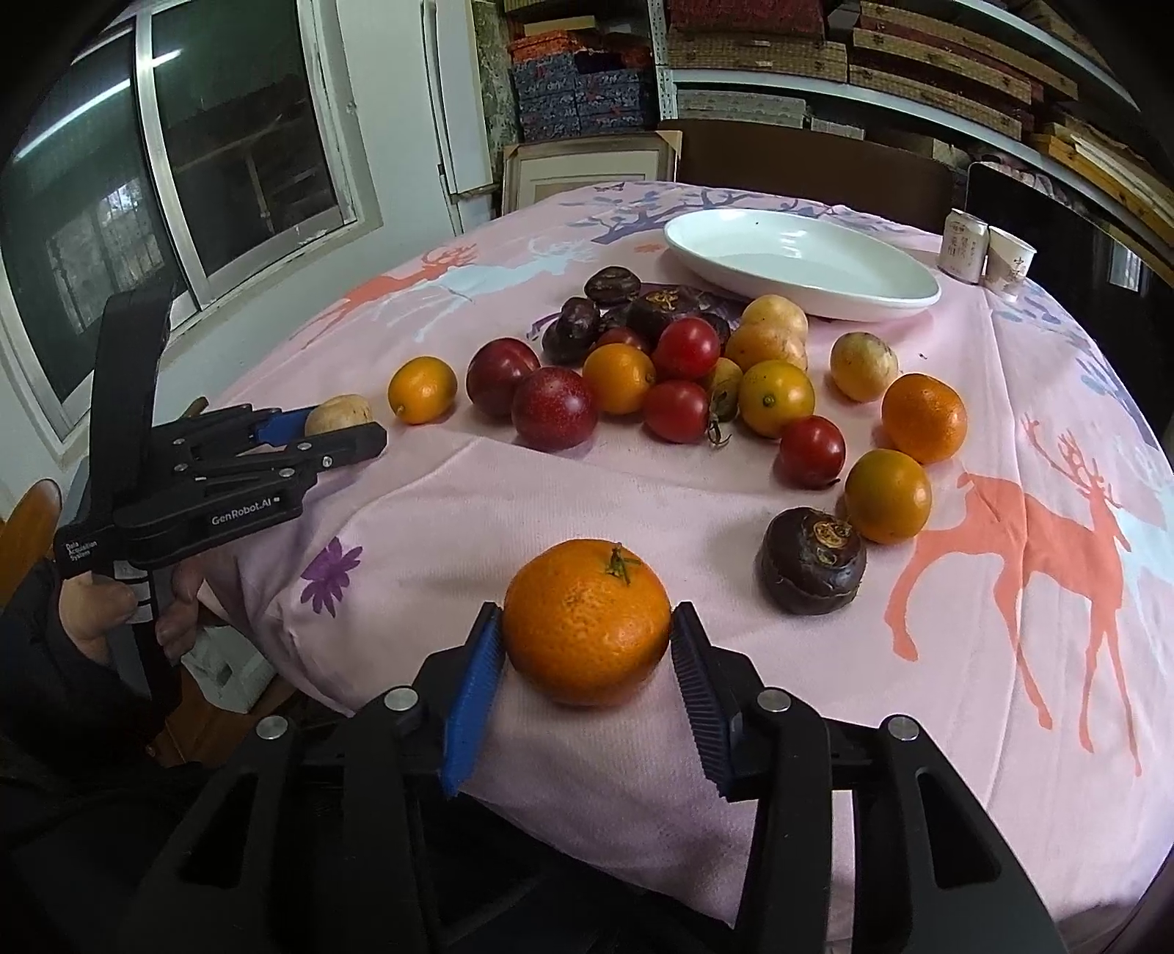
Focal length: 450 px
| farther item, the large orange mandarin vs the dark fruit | the dark fruit |
